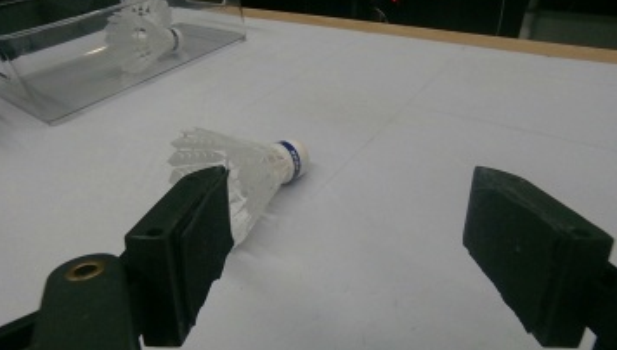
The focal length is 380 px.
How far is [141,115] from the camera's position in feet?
1.097

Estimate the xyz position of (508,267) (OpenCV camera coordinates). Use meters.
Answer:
(0.045, 0.021, 0.082)

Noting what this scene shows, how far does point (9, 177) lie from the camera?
0.276 m

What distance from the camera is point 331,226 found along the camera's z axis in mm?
206

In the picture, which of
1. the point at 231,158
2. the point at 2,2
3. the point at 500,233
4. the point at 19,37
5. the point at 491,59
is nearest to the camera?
the point at 500,233

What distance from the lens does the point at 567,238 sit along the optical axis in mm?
67

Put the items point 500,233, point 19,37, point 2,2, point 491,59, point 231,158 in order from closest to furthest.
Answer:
point 500,233 < point 231,158 < point 19,37 < point 491,59 < point 2,2

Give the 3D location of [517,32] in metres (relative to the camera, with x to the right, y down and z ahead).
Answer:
(0.759, -0.520, 1.349)

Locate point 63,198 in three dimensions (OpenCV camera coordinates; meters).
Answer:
(-0.161, 0.015, 0.249)

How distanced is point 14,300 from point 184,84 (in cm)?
24.9

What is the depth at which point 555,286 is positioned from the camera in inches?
2.74

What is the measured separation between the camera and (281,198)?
0.228m

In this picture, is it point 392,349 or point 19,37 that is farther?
point 19,37

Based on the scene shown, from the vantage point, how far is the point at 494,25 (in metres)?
1.379

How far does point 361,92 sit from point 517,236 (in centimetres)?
26.4

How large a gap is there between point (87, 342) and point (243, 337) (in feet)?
0.384

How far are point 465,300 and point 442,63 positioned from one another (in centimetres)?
26.7

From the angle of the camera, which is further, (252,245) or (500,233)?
(252,245)

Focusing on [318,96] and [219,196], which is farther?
[318,96]

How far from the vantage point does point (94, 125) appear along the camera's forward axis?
1.071 ft

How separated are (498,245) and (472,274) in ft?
0.317

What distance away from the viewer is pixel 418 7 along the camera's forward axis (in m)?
1.521

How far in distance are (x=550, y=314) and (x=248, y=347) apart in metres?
0.118
